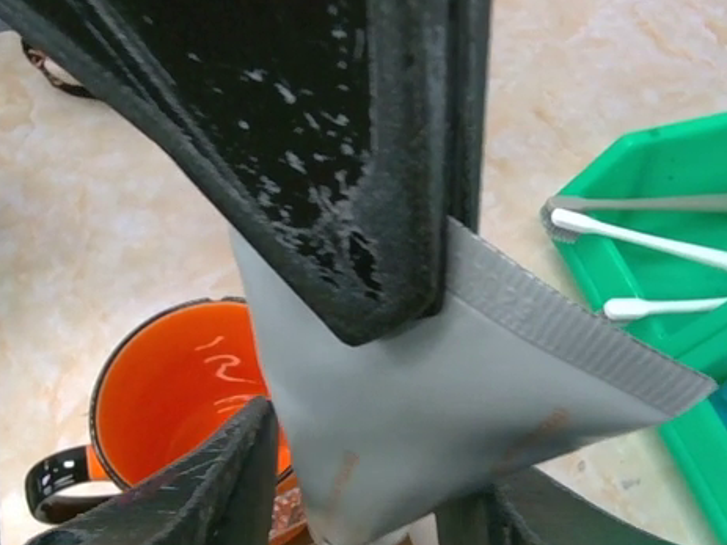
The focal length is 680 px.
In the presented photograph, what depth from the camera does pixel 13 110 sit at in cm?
51.5

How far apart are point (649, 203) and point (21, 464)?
37.9 cm

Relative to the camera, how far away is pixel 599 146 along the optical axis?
476 mm

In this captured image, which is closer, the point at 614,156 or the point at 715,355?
the point at 715,355

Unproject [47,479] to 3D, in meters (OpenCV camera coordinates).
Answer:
(-0.115, 0.076, 0.244)

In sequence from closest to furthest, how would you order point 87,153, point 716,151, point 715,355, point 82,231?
1. point 715,355
2. point 716,151
3. point 82,231
4. point 87,153

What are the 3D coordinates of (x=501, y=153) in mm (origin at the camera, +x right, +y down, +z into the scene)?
(96, -82, 474)

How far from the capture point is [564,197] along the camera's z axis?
0.378 metres

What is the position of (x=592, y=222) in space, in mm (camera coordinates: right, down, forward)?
(125, -27, 369)

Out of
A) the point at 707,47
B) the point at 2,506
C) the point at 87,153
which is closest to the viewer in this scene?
the point at 2,506

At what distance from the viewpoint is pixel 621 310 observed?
1.095ft

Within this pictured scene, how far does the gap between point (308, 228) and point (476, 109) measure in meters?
0.019

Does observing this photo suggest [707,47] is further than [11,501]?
Yes

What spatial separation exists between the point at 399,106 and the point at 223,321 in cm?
23.4

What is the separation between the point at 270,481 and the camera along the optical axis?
0.132 meters

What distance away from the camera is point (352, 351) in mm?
73

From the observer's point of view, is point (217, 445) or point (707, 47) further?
point (707, 47)

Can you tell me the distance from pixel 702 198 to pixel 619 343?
399 millimetres

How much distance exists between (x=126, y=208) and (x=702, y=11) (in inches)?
18.81

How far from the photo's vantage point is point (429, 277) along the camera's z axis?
61mm

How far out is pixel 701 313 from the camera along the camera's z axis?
1.152ft

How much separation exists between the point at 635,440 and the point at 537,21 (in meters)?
0.357

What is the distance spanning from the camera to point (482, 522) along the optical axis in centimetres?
8.8
